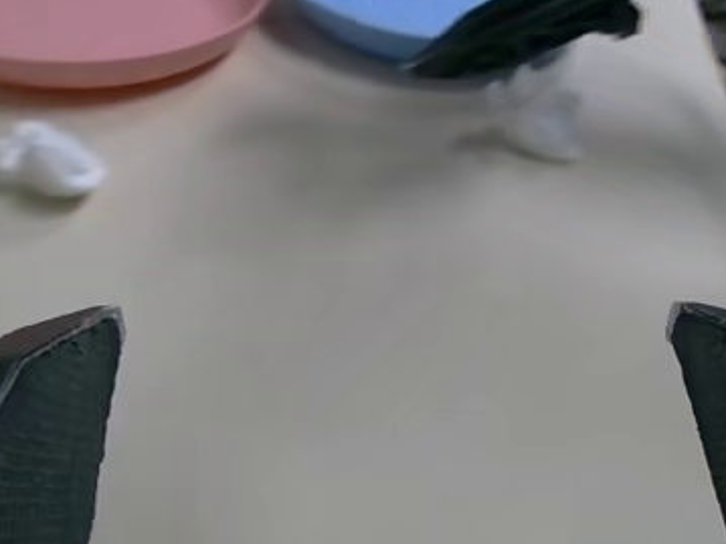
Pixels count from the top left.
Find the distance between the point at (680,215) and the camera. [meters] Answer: 0.339
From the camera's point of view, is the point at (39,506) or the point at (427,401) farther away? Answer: point at (427,401)
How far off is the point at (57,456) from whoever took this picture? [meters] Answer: 0.078
